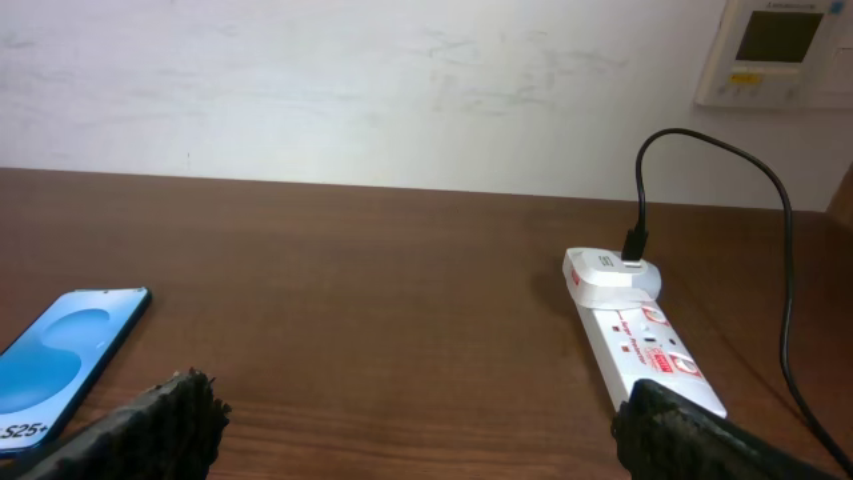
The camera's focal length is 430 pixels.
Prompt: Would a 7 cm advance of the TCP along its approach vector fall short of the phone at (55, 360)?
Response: Yes

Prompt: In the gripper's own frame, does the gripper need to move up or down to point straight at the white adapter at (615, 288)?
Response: The gripper should go down.

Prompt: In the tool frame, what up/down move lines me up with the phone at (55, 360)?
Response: It's 13.5 cm down in the gripper's frame.

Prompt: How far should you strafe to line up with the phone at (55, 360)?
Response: Close to 26.4 cm to the left.

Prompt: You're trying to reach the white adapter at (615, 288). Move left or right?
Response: Easy: right.

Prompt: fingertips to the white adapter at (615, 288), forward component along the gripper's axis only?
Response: Close to 22.7 cm.

